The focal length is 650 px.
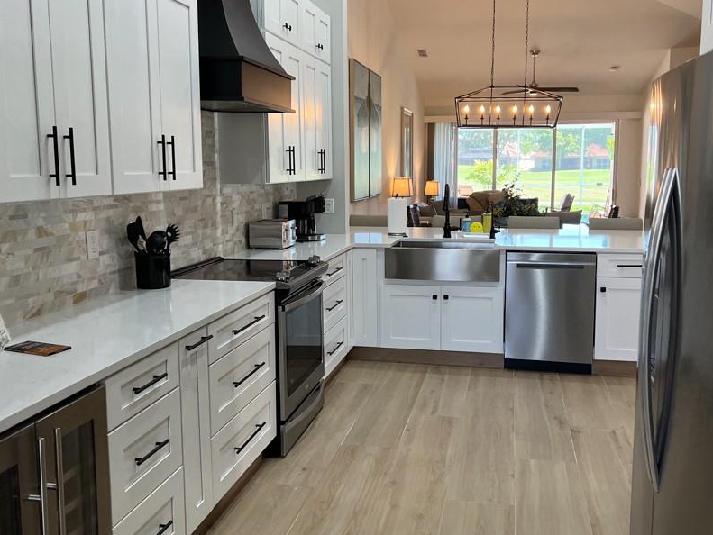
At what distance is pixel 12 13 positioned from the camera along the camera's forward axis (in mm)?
1811

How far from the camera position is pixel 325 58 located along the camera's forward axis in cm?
480

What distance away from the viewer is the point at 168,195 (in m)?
3.29

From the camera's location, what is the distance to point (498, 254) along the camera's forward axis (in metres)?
4.45

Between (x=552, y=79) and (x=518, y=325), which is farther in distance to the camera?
(x=552, y=79)

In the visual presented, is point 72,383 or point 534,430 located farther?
point 534,430

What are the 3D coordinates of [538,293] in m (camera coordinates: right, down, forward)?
(1.25, 0.18, 4.47)

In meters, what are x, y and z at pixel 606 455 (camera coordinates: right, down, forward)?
(1.27, 0.95, 3.32)

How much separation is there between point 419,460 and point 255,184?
6.07 ft

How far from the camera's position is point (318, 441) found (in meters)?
3.51

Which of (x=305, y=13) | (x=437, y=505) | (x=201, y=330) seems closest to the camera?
(x=201, y=330)

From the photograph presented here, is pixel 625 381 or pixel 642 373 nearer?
pixel 642 373

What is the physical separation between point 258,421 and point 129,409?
43.5 inches

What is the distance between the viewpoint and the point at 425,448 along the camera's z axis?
343cm

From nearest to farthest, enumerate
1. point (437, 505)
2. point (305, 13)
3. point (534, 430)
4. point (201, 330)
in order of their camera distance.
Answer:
1. point (201, 330)
2. point (437, 505)
3. point (534, 430)
4. point (305, 13)

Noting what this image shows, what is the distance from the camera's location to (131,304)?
260cm

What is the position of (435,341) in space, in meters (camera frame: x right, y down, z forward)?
(0.57, 0.53, 4.72)

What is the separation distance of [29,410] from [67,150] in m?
0.88

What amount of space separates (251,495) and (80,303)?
1126 mm

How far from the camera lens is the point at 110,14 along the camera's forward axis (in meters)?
2.28

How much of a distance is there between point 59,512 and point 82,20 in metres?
1.50

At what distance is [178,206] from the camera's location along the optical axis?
3.40m

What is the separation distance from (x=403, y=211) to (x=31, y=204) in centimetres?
318
